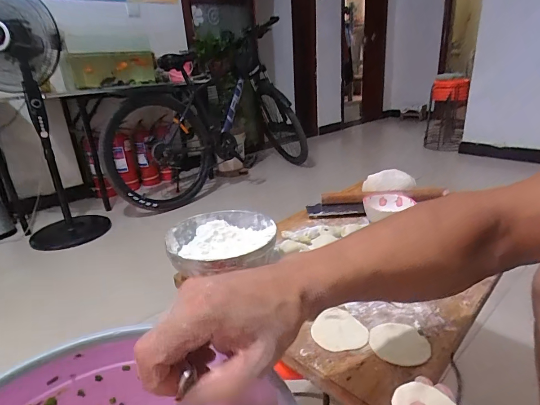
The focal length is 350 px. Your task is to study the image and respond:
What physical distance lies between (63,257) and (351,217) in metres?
1.61

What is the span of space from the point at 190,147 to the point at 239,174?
0.55 metres

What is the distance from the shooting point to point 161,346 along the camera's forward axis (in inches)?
8.14

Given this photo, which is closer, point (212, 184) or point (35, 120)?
point (35, 120)

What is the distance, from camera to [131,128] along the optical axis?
2.48 metres

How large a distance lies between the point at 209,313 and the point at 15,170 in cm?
245.3

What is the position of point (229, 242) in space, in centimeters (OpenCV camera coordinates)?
(-6.8, 6.8, 58.9)

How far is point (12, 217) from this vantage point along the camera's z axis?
2011mm

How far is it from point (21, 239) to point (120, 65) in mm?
1356

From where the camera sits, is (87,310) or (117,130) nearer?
(87,310)

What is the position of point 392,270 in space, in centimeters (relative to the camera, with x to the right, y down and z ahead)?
(10.4, 5.8, 29.6)

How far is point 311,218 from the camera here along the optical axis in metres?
0.74

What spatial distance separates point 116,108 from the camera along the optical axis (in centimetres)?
222.0

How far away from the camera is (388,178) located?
81.7 cm

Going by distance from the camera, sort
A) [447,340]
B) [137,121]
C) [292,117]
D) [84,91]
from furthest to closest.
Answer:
[292,117] → [137,121] → [84,91] → [447,340]

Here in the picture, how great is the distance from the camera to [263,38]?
7.170 feet

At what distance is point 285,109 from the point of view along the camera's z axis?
2.64 m

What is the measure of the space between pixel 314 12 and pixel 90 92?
168.8 centimetres

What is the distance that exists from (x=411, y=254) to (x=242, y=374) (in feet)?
0.57

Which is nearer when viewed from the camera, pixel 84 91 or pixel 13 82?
pixel 13 82

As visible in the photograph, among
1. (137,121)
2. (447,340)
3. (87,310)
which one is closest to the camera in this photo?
(447,340)

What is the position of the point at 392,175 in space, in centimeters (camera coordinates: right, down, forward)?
(28.8, -6.4, 82.0)

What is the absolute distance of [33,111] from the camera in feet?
5.66
